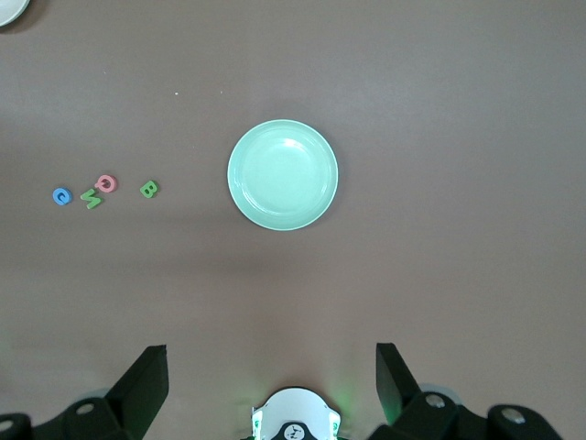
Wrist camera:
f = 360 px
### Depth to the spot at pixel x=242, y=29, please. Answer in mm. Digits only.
612

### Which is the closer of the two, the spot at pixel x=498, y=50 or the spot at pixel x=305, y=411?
spot at pixel x=498, y=50

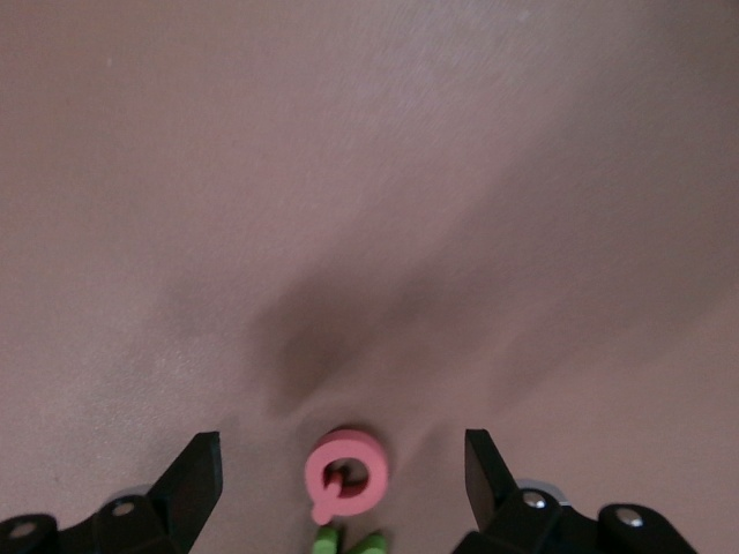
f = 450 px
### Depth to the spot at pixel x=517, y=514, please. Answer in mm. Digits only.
101

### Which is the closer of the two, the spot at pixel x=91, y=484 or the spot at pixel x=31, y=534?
spot at pixel x=31, y=534

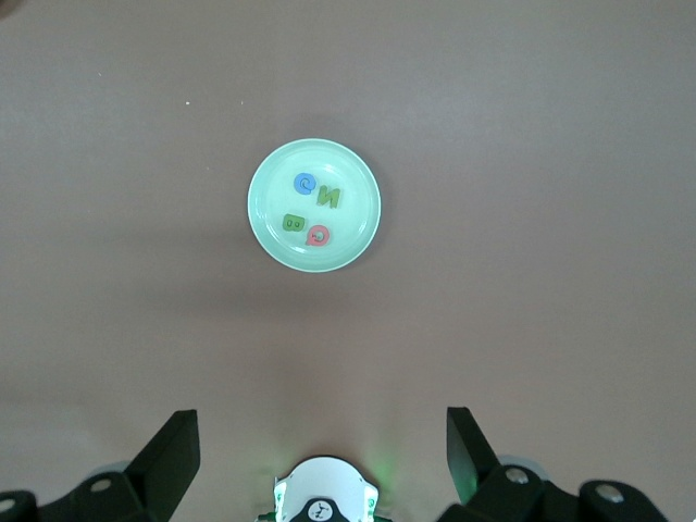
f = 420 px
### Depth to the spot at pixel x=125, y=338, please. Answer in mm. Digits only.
713

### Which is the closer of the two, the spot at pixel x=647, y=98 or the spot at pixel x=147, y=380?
spot at pixel x=647, y=98

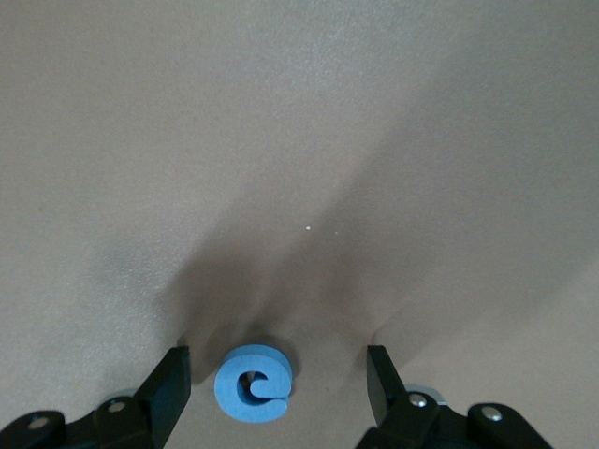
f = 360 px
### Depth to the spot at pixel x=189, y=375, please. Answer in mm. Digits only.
152

